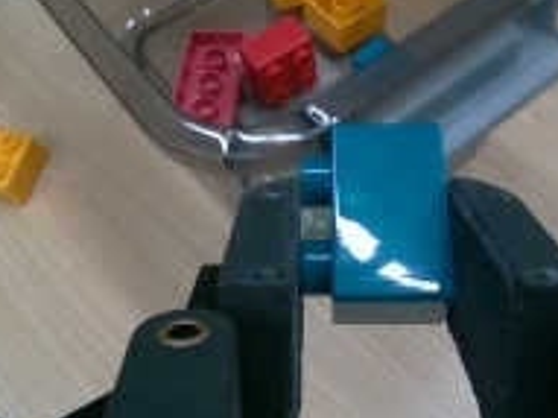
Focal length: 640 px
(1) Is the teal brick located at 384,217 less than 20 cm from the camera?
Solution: Yes.
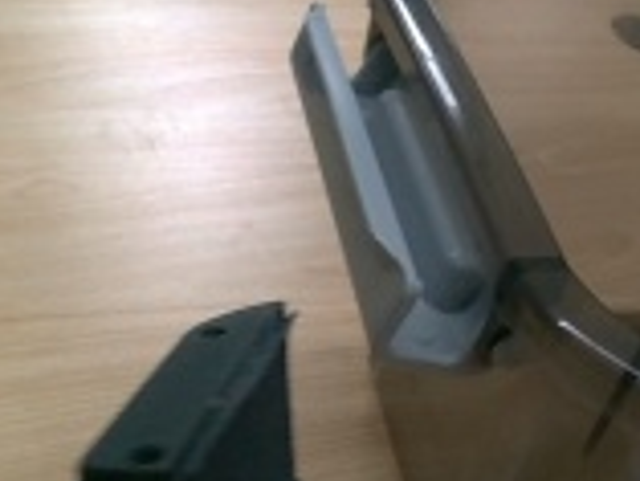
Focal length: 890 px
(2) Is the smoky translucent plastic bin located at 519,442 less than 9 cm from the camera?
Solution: No.
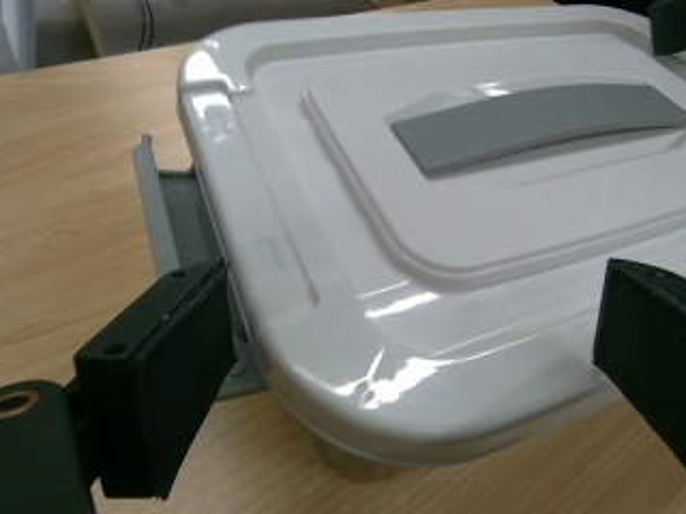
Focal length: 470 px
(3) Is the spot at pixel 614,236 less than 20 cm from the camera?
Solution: Yes.
